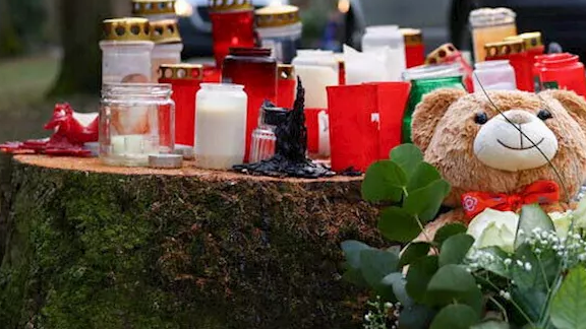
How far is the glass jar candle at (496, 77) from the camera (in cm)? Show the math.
Edge pixels: (470, 76), (516, 76)
Real size: about 11.2 cm
Size in the image = 516 - 470 = 46 px
Focal length: about 1290 px
Depth = focal length * real size / size in the image = 1290 * 11.2 / 46 = 314.1 cm
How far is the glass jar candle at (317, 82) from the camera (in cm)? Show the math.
Edge pixels: (316, 50), (317, 108)
Real size: about 15.4 cm
Size in the image = sqrt((317 - 316)^2 + (108 - 50)^2) = 58 px
Depth = focal length * real size / size in the image = 1290 * 15.4 / 58 = 342.5 cm
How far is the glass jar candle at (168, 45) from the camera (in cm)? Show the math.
Edge pixels: (155, 20), (158, 78)
Real size: about 15.9 cm
Size in the image = sqrt((158 - 155)^2 + (78 - 20)^2) = 58 px
Depth = focal length * real size / size in the image = 1290 * 15.9 / 58 = 353.6 cm
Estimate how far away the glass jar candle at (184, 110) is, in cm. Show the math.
Edge pixels: (185, 63), (178, 146)
Real size: about 21.2 cm
Size in the image = sqrt((185 - 178)^2 + (146 - 63)^2) = 83 px
Depth = focal length * real size / size in the image = 1290 * 21.2 / 83 = 329.5 cm
